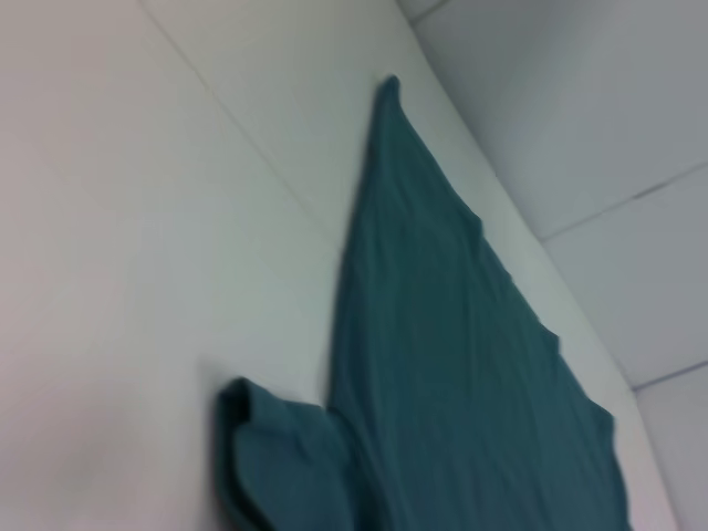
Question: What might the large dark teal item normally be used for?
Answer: Wiping or covering things

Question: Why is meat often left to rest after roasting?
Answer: Resting helps the meat hold on to its juices when it is cut.

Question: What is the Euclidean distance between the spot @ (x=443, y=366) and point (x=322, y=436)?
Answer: 7.3 inches.

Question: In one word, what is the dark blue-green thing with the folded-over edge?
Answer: Cloth

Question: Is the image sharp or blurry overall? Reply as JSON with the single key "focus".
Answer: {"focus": "blurry"}

